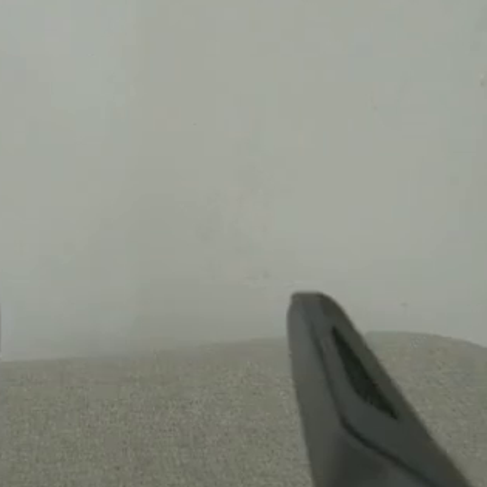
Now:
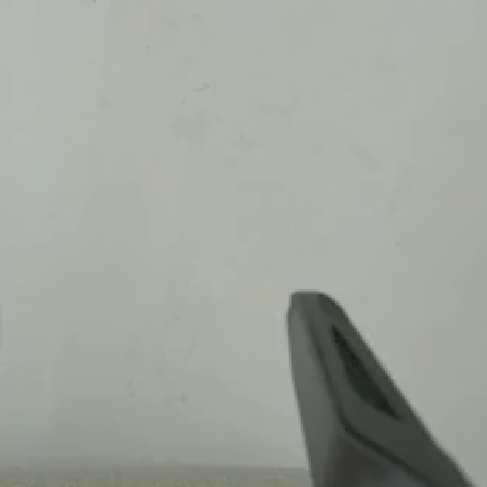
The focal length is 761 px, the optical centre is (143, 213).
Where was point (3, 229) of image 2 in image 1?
[60, 117]
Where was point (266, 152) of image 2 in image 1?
[329, 0]
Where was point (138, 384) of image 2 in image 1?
[218, 264]
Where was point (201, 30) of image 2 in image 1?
out of view
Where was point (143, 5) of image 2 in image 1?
out of view
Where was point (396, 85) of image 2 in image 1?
out of view
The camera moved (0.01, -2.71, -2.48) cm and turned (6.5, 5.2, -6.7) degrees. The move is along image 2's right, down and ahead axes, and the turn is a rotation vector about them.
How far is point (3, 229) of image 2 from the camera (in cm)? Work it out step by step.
In image 1: (60, 117)
Lens distortion: small
With the camera's turn undone = (60, 117) rotated by (-6.5, -5.2, 6.7) degrees = (-3, 190)
Parallax in y = 190 - 229 = -39 px
Pixels from centre = 190 - 213 = -23 px
Depth = (focal length · move down - pixels from centre · move ahead) / parallax = (761 · (-2.71) - (-23) · (-2.48)) / (-39) = (-2062.31 - 57.04) / (-39) = -2119.35 / (-39) = 54.3 cm
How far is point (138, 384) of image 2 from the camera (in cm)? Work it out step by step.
In image 1: (218, 264)
Lens distortion: small
With the camera's turn undone = (218, 264) rotated by (-6.5, -5.2, 6.7) degrees = (138, 356)
Parallax in y = 356 - 384 = -28 px
Pixels from centre = 356 - 213 = 143 px
Depth = (focal length · move down - pixels from centre · move ahead) / parallax = (761 · (-2.71) - 143 · (-2.48)) / (-28) = (-2062.31 - (-354.64)) / (-28) = -1707.67 / (-28) = 61.0 cm
